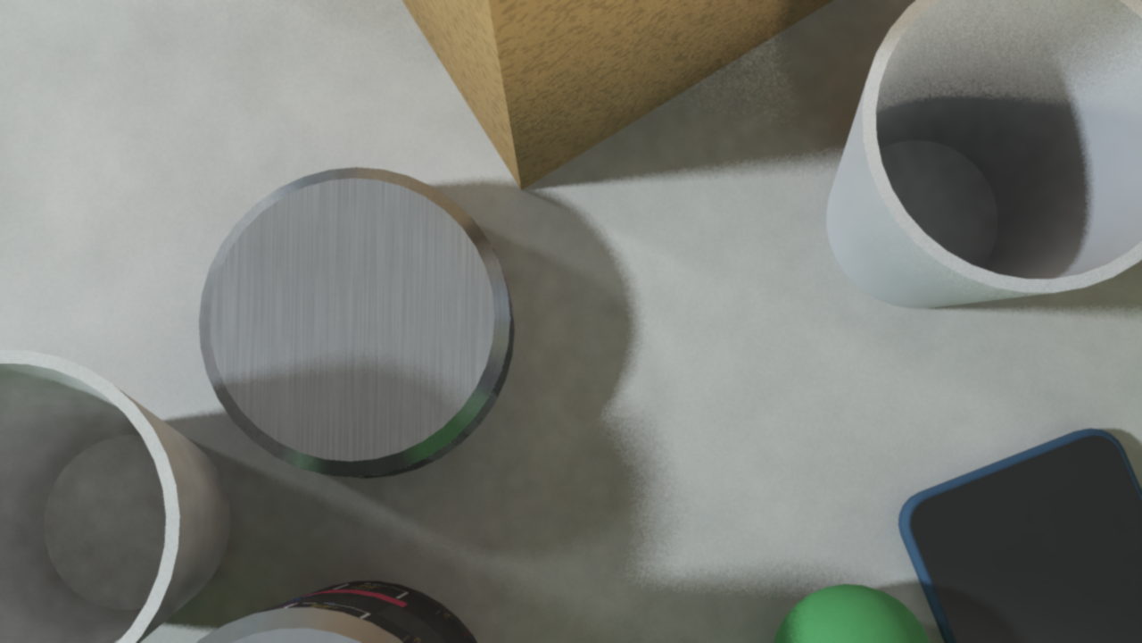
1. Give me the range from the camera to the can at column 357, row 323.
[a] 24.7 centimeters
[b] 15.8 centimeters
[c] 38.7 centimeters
[c] 38.7 centimeters
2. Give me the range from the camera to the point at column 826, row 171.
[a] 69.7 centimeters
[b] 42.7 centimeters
[b] 42.7 centimeters
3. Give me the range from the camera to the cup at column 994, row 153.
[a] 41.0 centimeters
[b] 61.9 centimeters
[a] 41.0 centimeters
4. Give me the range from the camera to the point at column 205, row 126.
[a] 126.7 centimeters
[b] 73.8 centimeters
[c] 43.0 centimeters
[c] 43.0 centimeters
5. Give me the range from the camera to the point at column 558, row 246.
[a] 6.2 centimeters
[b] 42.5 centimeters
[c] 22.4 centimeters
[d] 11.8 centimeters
[b] 42.5 centimeters
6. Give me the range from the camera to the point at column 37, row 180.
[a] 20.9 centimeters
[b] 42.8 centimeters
[b] 42.8 centimeters
